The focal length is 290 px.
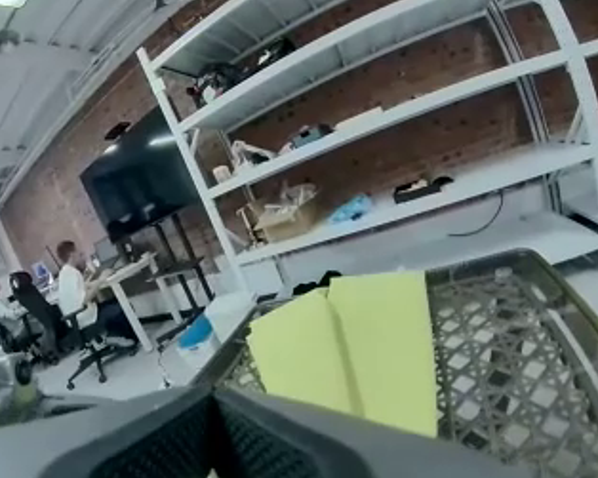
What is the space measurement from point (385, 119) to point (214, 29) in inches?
40.87

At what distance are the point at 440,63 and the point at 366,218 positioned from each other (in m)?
1.164

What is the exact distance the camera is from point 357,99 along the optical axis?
6.055ft

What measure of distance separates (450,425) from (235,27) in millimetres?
1913

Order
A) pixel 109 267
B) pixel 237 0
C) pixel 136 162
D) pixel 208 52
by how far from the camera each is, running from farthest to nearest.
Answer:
pixel 109 267 → pixel 136 162 → pixel 208 52 → pixel 237 0

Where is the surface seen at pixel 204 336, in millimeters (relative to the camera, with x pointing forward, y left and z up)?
(1752, 598, -645)

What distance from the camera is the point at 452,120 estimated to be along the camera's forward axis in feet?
5.762

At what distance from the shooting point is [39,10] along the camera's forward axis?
1209 mm

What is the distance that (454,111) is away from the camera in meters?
1.734

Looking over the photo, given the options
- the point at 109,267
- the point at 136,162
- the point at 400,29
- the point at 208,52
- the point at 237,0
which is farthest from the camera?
the point at 109,267

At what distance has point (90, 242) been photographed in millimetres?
2789

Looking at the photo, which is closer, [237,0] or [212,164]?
[237,0]

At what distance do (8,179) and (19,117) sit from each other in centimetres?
133.3

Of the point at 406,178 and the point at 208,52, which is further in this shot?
the point at 406,178

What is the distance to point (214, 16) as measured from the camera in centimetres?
123.2

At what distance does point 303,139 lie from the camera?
4.482 feet

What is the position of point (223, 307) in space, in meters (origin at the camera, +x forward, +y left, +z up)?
(1.589, 0.423, -0.399)

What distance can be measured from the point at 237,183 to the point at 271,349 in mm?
1164

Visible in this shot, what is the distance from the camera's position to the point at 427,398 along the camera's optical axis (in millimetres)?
308

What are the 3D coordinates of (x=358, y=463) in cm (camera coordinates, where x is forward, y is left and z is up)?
(6.6, -1.9, -5.8)

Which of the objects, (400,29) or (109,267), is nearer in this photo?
(400,29)

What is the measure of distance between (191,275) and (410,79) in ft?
7.570

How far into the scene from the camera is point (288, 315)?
0.586 meters
